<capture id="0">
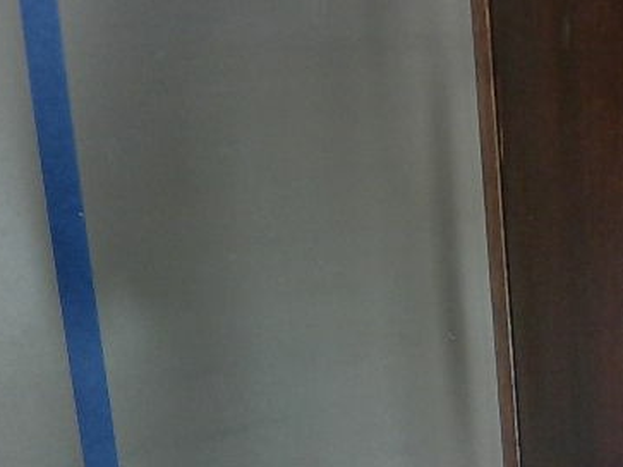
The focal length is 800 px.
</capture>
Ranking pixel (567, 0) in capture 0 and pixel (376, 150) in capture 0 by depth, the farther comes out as pixel (376, 150) in capture 0.
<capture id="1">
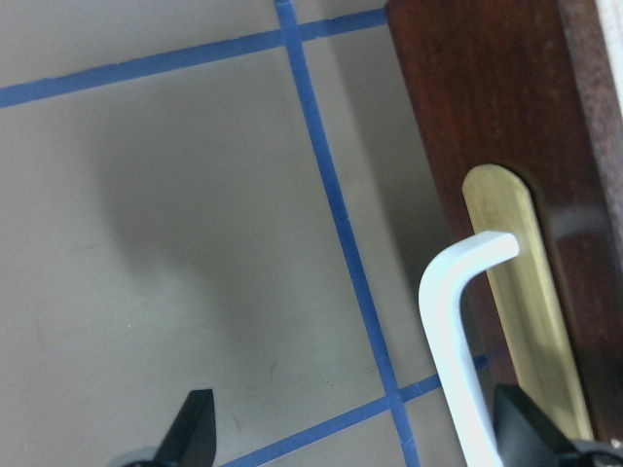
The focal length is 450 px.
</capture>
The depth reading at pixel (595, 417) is 0.151 m.
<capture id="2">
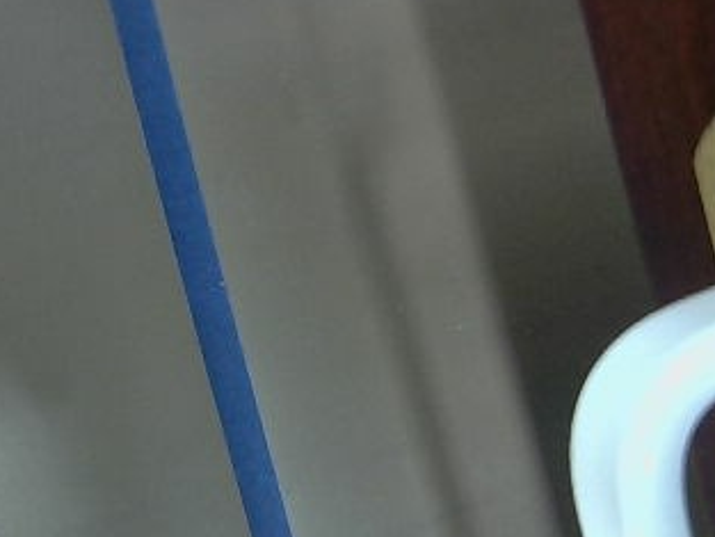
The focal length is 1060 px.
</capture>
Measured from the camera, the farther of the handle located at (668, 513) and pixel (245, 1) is pixel (245, 1).
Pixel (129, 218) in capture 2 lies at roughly 0.250 m from the camera.
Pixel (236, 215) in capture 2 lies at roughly 0.259 m from the camera.
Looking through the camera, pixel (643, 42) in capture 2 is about 0.153 m away.
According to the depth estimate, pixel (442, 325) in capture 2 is 0.278 m from the camera.
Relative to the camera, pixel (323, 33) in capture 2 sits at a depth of 0.263 m.
